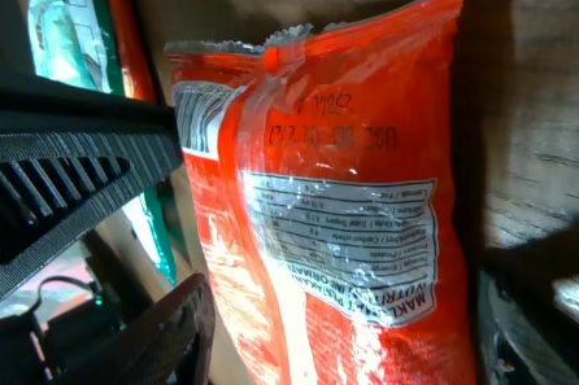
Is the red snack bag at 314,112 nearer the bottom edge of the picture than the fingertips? No.
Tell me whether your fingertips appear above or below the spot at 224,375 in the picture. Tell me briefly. In the picture, the fingertips are above the spot at 224,375.
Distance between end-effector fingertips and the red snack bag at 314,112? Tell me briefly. 4.5 centimetres in a straight line.
